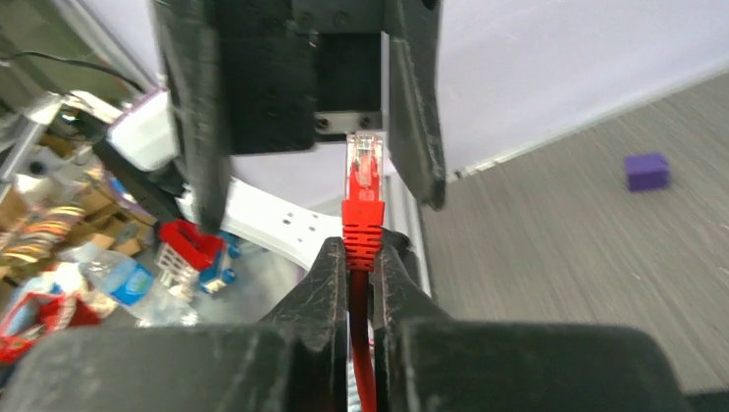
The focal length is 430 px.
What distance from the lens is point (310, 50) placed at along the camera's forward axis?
0.175 meters

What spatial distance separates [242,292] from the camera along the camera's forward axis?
0.746 meters

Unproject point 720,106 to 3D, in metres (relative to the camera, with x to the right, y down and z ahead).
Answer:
(0.457, -0.128, 0.528)

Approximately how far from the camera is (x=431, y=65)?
0.143 metres

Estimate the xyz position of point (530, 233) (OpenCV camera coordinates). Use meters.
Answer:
(0.211, 0.036, 0.536)

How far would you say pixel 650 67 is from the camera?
25.45 inches

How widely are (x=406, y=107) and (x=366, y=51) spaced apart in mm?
52

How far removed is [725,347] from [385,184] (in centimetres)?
51.7

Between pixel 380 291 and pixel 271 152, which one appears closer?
pixel 380 291

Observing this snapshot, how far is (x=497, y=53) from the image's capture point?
638 millimetres

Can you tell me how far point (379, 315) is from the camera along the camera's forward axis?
8.6 cm

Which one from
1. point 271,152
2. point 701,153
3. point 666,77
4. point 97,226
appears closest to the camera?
point 271,152

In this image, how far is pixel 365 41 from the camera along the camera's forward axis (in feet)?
0.604

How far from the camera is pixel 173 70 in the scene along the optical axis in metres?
0.132

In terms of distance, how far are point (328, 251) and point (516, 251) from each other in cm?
45.0

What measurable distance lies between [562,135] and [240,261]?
0.608 m

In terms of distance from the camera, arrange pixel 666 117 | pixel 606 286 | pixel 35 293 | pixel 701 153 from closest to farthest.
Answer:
pixel 606 286 < pixel 701 153 < pixel 666 117 < pixel 35 293

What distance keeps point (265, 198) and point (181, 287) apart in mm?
400

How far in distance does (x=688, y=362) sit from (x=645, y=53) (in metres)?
0.485

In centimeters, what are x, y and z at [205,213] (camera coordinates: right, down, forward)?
(-4.5, 0.2, 12.2)

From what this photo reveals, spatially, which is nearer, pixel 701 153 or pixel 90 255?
pixel 701 153

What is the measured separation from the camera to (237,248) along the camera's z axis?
83.8 cm

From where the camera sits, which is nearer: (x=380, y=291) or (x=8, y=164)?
(x=380, y=291)
